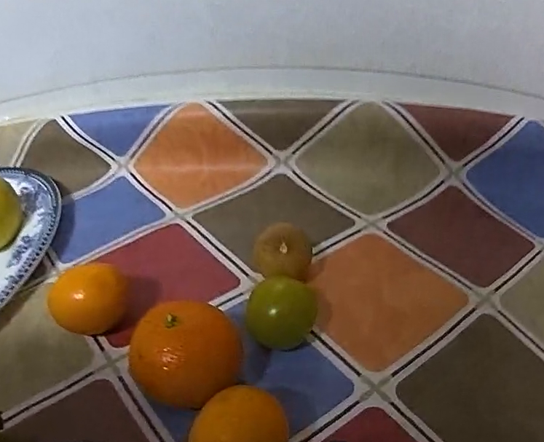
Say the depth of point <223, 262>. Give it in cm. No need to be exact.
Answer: 22cm.
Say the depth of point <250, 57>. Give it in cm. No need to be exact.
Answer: 29cm.
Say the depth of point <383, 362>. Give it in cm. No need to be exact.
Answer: 17cm.
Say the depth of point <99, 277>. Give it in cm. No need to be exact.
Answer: 18cm.
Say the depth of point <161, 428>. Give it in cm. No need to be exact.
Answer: 15cm.
